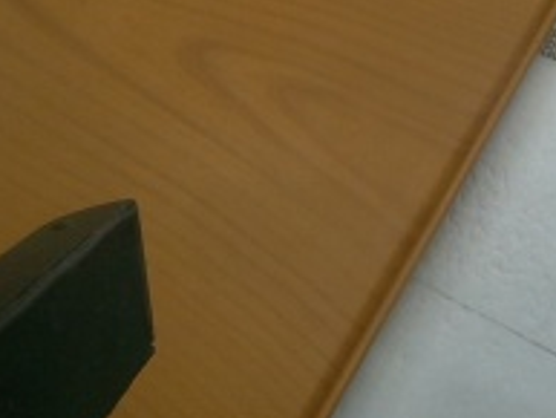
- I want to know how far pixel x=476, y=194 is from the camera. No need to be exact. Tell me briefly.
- 0.18 metres, roughly.
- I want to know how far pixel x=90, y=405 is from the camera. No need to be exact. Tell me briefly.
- 0.08 metres, roughly.
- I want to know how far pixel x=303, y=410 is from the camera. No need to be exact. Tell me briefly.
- 0.17 metres, roughly.
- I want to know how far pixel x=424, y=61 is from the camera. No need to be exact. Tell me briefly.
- 0.20 metres, roughly.
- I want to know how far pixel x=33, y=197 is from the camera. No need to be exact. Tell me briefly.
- 0.22 metres, roughly.
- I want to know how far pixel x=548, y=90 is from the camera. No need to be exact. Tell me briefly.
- 0.19 metres, roughly.
